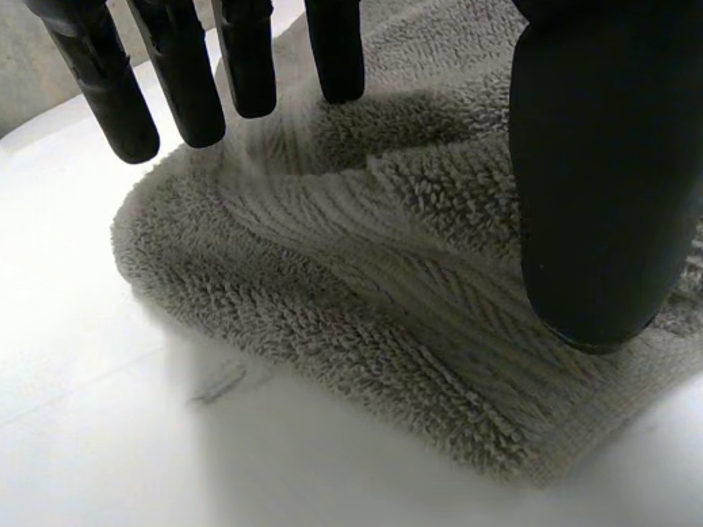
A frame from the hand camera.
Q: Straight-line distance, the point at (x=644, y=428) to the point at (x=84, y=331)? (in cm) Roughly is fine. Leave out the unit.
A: 19
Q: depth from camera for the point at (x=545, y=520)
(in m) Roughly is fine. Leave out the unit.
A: 0.10
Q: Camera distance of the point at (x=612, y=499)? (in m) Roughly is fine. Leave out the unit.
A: 0.09
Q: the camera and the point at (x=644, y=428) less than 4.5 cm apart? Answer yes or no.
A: No.
